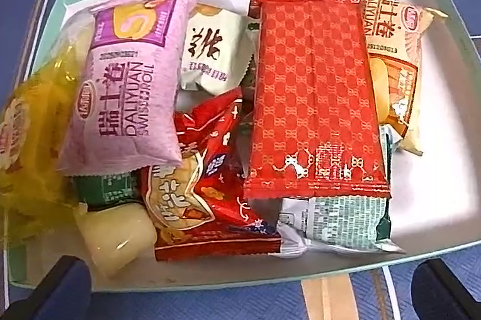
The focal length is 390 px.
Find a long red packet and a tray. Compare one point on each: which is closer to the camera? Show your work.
Long red packet: at (316, 143), depth ≈ 16.0 cm
Tray: at (463, 195), depth ≈ 19.7 cm
Depths: 16.0 < 19.7
Answer: long red packet
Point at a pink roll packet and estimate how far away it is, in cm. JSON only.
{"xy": [120, 129], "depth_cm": 15.9}
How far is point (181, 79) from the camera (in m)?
0.21
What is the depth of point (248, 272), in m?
0.20
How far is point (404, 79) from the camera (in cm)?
19.4
